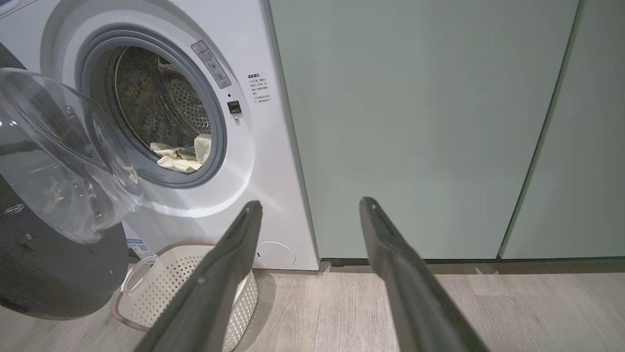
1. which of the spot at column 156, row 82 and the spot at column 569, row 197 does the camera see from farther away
spot at column 156, row 82
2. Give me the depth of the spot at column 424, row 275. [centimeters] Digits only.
7
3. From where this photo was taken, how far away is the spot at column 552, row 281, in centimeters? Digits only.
55
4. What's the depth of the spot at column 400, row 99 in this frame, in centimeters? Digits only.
38
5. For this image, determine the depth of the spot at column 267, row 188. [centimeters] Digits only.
51
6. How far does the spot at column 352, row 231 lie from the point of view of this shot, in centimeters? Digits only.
55
